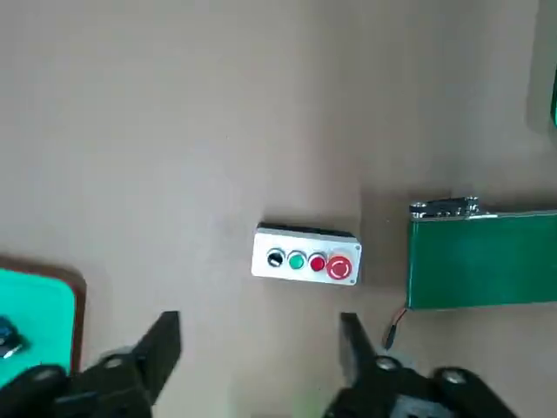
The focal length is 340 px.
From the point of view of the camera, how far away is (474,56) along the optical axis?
533 mm

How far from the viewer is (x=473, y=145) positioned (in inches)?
22.24

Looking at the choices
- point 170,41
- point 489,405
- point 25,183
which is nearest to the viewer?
point 489,405

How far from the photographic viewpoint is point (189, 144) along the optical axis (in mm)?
560

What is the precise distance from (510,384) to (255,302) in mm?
537

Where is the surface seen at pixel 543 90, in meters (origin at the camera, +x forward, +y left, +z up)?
(0.546, -0.429, 0.202)

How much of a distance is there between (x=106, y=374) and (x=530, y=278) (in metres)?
0.646

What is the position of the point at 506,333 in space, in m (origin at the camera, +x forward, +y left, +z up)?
(0.642, -0.436, -0.229)

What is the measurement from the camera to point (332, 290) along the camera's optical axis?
2.036ft

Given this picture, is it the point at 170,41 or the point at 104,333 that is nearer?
the point at 170,41

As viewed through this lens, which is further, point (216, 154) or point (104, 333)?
point (104, 333)

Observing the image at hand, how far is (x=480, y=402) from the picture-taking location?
84mm

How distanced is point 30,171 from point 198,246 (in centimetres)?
31.0

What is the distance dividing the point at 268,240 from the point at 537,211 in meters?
0.432

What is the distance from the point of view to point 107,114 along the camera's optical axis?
548 mm

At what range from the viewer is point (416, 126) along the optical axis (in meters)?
0.557

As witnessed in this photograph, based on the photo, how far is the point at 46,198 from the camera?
57.9cm

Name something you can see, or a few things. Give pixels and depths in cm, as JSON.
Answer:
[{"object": "control box", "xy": [305, 259], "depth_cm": 52.6}]
